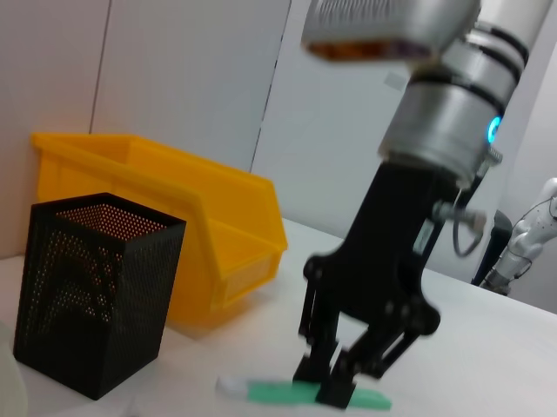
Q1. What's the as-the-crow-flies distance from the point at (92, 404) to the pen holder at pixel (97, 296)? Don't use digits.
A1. seven centimetres

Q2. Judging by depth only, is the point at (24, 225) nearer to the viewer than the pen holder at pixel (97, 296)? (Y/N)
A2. N

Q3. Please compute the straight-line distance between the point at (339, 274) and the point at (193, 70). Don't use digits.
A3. forty-six centimetres

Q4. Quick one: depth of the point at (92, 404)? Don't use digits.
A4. thirty-four centimetres

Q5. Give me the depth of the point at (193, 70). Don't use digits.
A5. sixty-eight centimetres

